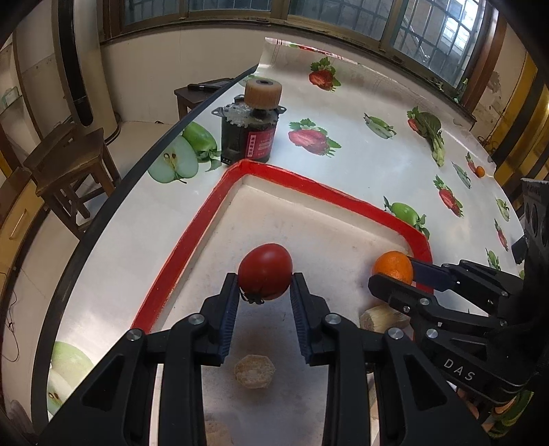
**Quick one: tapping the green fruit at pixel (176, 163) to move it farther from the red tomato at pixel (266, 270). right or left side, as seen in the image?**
right

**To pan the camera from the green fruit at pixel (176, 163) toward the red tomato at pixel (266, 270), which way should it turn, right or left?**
right

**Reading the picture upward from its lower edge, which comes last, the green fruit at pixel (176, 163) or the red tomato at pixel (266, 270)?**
the green fruit

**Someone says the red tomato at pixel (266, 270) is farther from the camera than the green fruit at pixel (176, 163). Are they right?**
no

